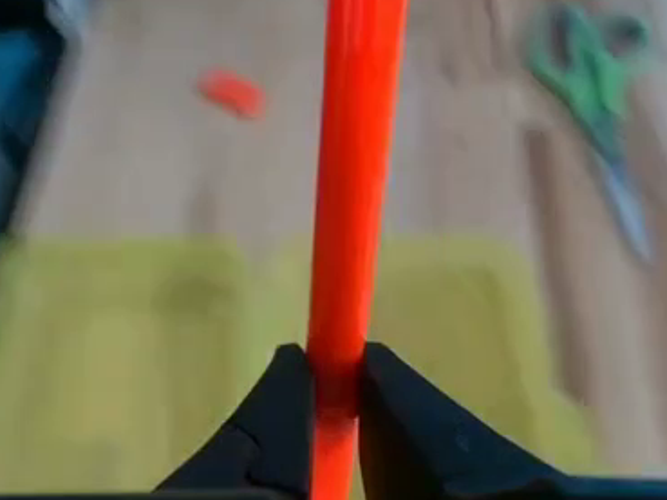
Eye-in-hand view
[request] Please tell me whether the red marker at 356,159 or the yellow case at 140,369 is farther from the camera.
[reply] The yellow case is further away.
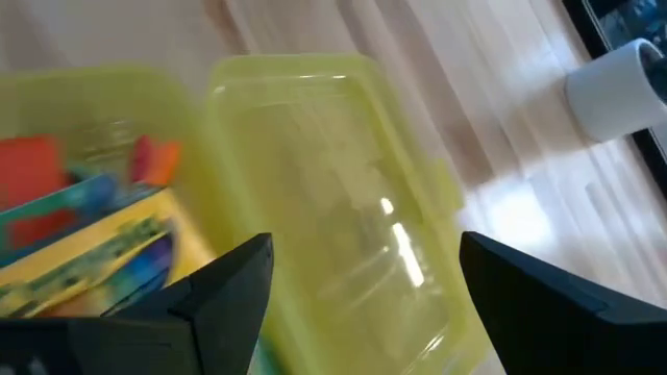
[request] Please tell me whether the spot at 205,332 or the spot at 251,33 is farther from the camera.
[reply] The spot at 251,33 is further away.
